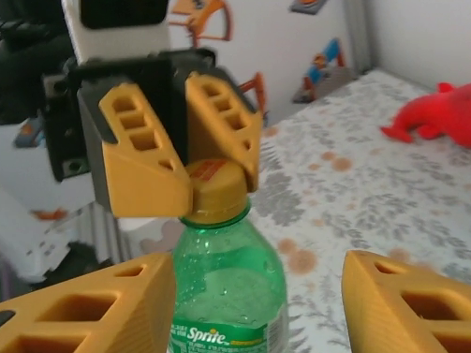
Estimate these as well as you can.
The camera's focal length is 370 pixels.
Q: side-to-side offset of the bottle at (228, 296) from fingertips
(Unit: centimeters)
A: 1.2 cm left
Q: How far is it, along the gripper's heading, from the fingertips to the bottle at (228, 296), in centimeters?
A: 4.0 cm
